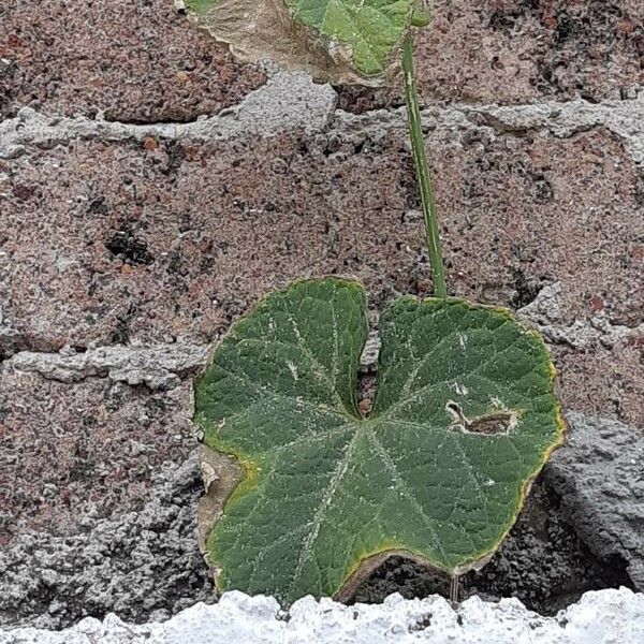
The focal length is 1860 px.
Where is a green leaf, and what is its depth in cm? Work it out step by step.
Location: (382, 458)
Opposite edges: (228, 500), (550, 384)
Span in the image = sqrt((550 - 228)^2 + (500 - 384)^2) = 342 px
Real span ≈ 10.5 cm
Depth = focal length * real span / span in the image = 1860 * 10.5 / 342 = 57.1 cm
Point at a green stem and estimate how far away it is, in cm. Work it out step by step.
Location: (422, 170)
Opposite edges: (407, 37), (441, 296)
Span in the image = sqrt((441 - 407)^2 + (296 - 37)^2) = 261 px
Real span ≈ 8.7 cm
Depth = focal length * real span / span in the image = 1860 * 8.7 / 261 = 62.0 cm
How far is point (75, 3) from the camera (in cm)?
68.6
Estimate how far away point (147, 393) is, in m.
0.65
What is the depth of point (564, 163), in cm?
67.5
